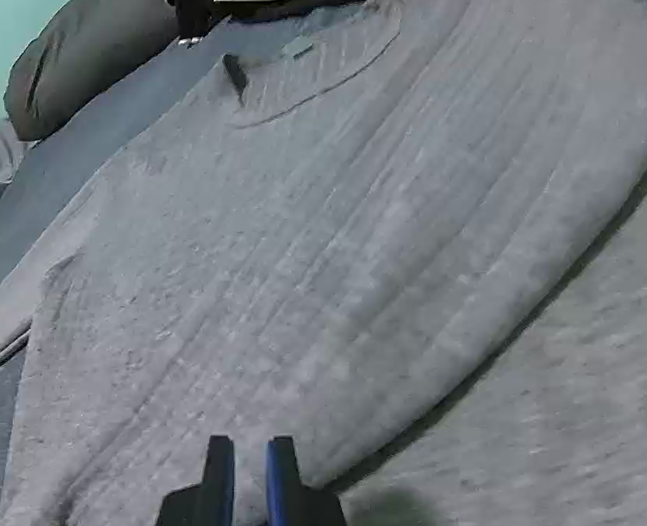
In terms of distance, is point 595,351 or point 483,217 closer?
point 595,351

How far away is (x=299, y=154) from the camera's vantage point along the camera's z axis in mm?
292

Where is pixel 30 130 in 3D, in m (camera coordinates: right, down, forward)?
(-0.725, -0.367, 1.035)

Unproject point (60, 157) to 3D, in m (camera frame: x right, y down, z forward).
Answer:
(-0.496, -0.220, 0.821)

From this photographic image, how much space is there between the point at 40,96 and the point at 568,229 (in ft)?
3.820

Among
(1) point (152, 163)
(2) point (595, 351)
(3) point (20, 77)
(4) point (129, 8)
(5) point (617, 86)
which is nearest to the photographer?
(2) point (595, 351)

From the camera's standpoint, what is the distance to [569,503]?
0.366 ft

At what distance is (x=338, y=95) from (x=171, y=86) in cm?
40.9

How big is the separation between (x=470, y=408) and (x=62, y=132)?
1.098 meters

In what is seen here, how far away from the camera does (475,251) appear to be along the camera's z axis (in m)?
0.174

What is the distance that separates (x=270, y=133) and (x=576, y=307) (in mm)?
248

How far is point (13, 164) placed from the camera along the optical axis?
1.136 m

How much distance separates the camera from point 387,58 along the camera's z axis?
307 millimetres

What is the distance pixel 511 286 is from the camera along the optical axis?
158mm

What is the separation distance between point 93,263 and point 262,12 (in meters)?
0.415

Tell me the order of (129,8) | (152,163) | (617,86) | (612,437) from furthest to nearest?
(129,8) > (152,163) > (617,86) > (612,437)

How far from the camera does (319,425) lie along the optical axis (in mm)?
162

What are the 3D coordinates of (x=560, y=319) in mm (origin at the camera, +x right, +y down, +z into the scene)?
(83, 17, 152)

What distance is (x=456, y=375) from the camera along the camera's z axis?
0.506 feet

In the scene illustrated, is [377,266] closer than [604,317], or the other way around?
[604,317]

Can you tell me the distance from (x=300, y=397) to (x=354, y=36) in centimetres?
31.1

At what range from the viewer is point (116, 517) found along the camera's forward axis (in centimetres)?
19.1

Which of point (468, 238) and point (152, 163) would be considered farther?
point (152, 163)
